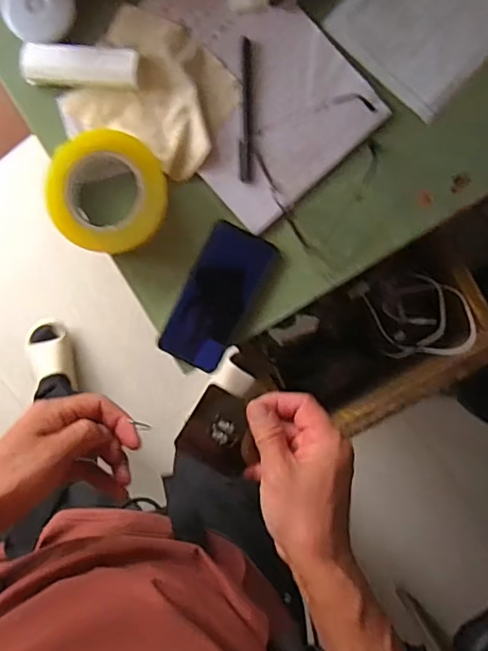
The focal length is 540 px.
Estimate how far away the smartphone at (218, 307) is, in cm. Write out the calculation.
Opposite edges: (252, 234), (186, 366)
Real size across the line of sight ≈ 16.7 cm
Apparent size = √((252 − 186)² + (366 − 234)²) = 148 px
Distance from the camera = focal length × real size / apparent size = 540 × 16.7 / 148 = 60.9 cm
